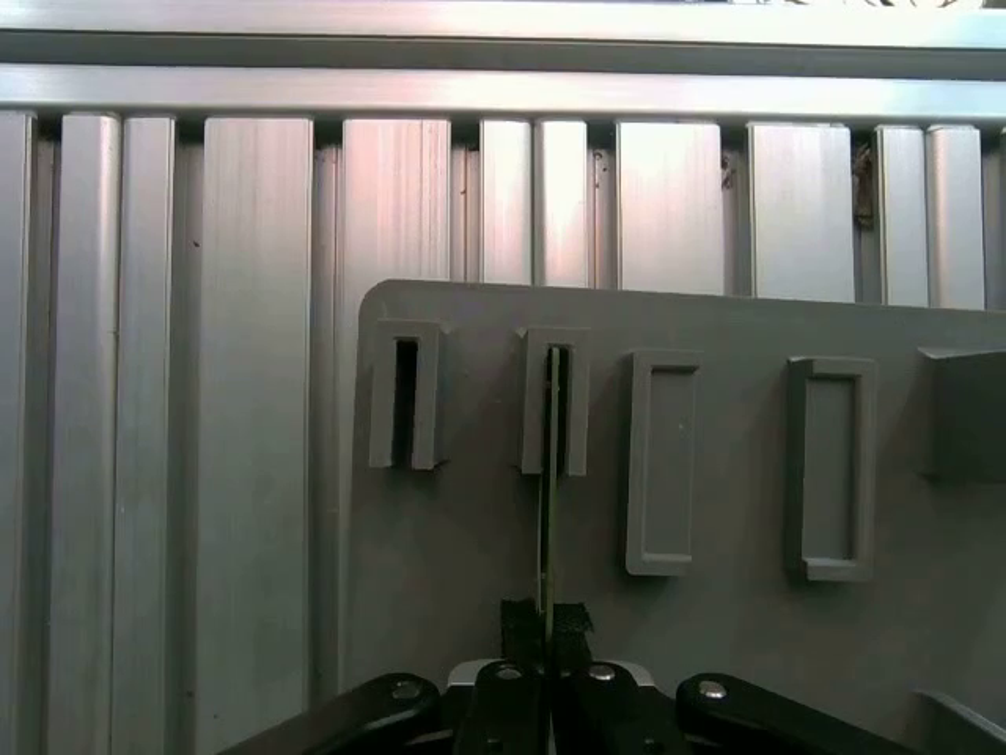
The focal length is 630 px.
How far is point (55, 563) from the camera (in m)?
0.172
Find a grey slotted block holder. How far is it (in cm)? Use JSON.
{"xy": [577, 412], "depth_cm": 14.7}
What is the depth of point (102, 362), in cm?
17.5
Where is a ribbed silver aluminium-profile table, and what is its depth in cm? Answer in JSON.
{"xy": [252, 313], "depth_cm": 17.7}
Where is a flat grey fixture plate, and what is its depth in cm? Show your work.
Pixel: (456, 552)
Edges: (673, 688), (695, 296)
Size in pixels = √((695 − 673)² + (688 − 296)²) = 393 px
Actual size ≈ 10.8 cm
Distance = focal length × actual size / size in pixels = 630 × 10.8 / 393 = 17.3 cm
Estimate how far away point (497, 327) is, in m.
0.170
